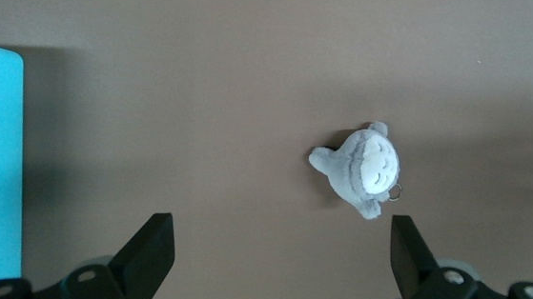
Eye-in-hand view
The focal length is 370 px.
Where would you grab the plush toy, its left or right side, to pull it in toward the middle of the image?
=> Left.
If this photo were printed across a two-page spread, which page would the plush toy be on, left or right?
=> Right.
